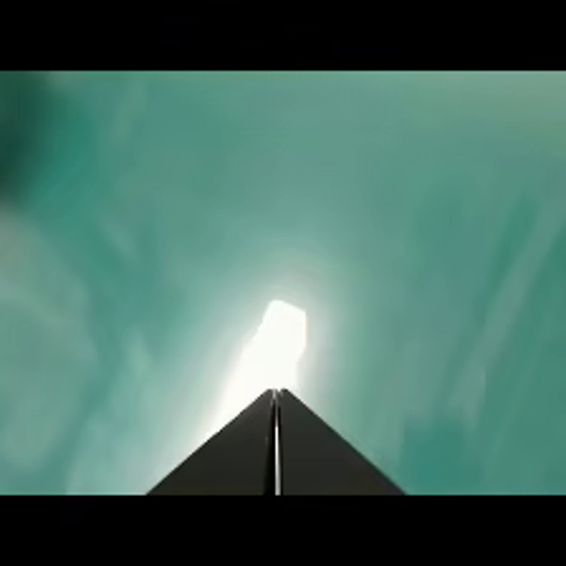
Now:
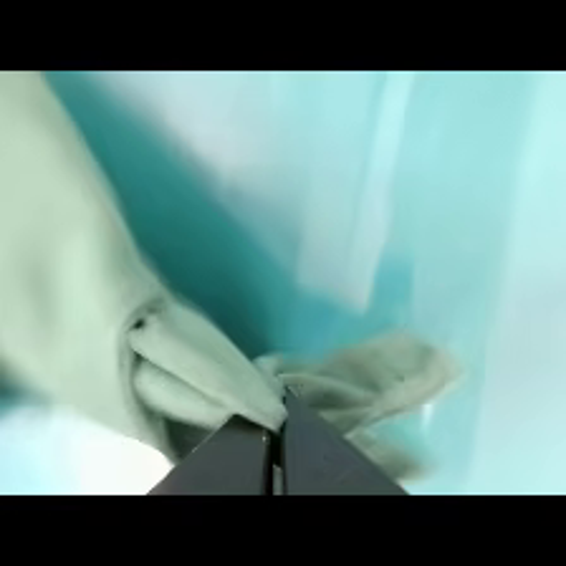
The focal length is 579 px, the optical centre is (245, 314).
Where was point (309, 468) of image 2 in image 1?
on the gripper
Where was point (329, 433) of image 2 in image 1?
on the gripper
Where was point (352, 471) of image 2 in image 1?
on the gripper
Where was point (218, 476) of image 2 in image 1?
on the gripper
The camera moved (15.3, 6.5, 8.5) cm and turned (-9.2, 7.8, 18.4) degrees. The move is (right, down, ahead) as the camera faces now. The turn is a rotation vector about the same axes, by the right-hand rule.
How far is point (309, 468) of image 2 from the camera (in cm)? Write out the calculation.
In image 1: it moves with the camera, so can't triangulate
Depth by eye ≈ 11.3 cm
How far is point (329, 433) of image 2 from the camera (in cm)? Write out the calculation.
In image 1: it moves with the camera, so can't triangulate
Depth by eye ≈ 13.1 cm
